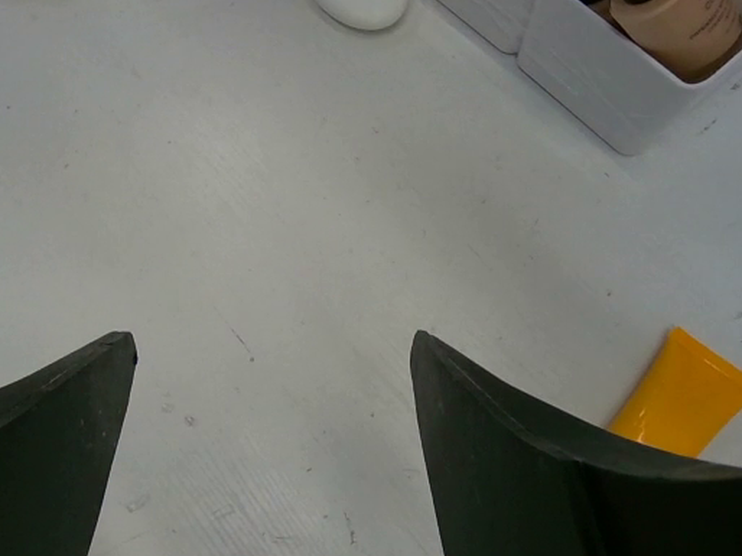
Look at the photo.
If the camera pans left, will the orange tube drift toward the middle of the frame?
no
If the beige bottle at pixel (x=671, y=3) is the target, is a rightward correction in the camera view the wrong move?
no
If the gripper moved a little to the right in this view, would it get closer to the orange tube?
yes
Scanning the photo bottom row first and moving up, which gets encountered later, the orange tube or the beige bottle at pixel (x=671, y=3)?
the beige bottle
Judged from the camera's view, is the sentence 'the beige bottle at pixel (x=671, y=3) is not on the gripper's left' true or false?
true
